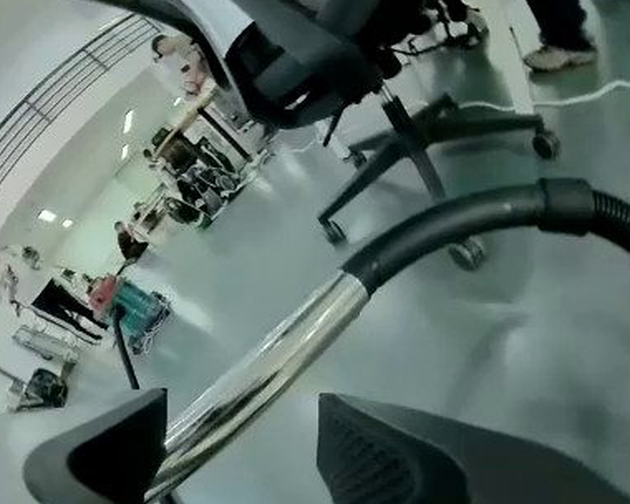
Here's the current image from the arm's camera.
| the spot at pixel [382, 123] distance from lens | 120.8 centimetres |
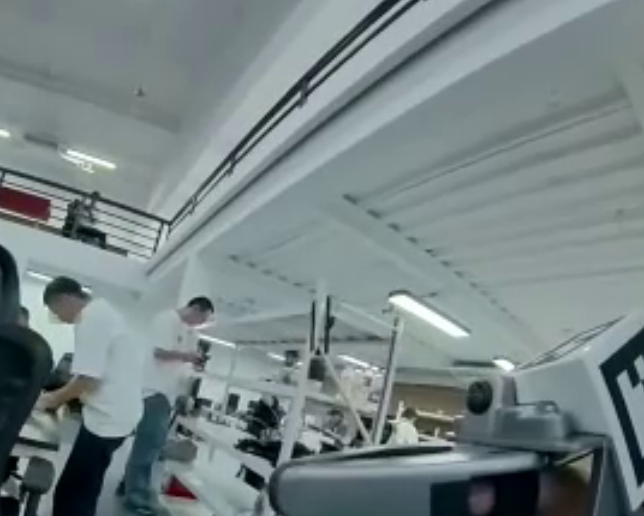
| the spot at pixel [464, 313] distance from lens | 440.1 centimetres |
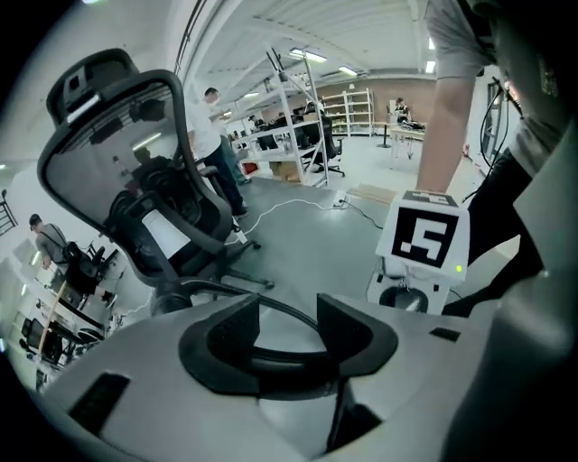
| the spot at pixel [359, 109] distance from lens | 451.1 centimetres |
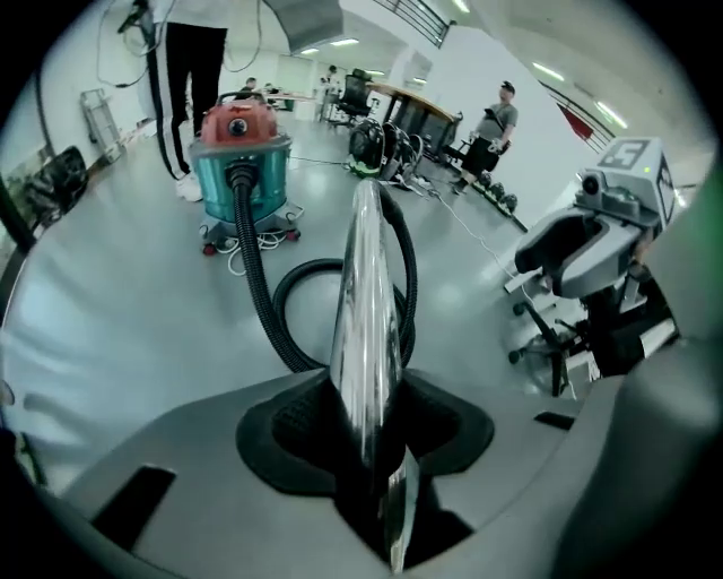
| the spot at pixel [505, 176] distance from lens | 259.3 centimetres |
